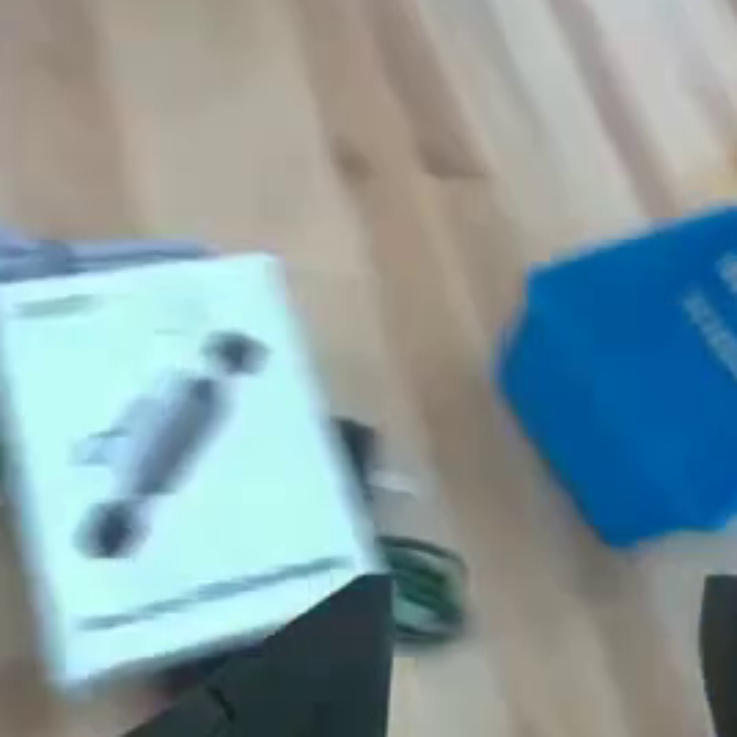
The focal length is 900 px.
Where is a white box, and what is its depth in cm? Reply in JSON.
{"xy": [177, 471], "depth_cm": 24.2}
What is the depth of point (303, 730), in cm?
6.8
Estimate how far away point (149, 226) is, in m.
0.330
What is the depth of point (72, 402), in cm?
24.2
